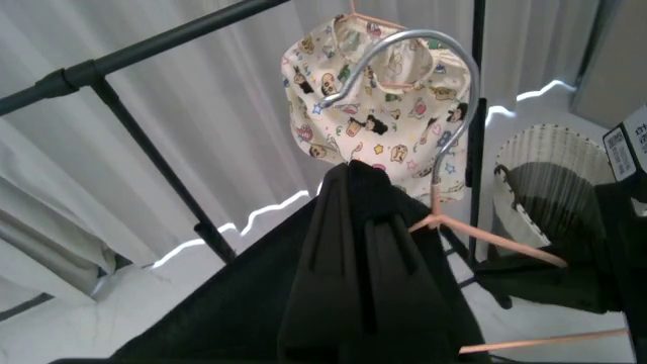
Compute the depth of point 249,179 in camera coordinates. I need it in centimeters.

About 163.5 cm

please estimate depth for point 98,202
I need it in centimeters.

About 138.3 cm

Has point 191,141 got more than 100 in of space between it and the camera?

No

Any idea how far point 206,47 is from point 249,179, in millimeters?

About 658 mm

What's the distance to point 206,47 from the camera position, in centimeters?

About 118.8 cm

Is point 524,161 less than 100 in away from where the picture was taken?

Yes

